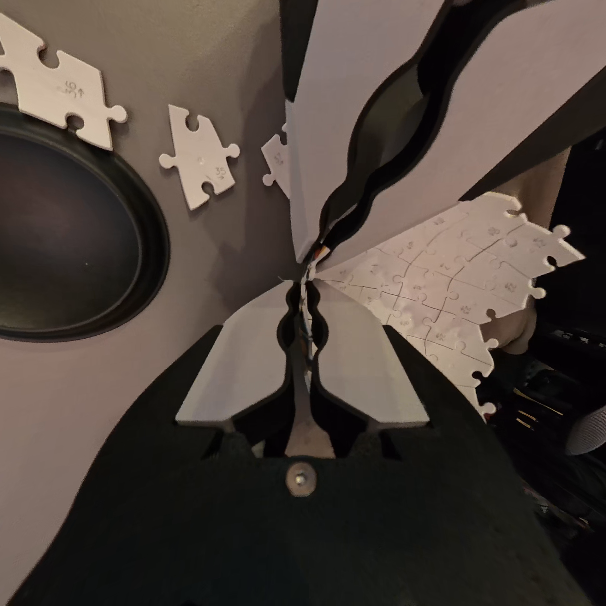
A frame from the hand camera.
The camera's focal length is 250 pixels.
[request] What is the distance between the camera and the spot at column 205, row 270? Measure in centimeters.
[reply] 13.4 centimeters
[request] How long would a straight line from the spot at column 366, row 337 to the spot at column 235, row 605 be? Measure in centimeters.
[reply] 6.8 centimeters
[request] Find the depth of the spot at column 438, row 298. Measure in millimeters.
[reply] 170 millimeters
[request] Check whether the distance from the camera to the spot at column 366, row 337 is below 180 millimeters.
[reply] yes
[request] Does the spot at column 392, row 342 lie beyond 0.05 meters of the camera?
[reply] yes
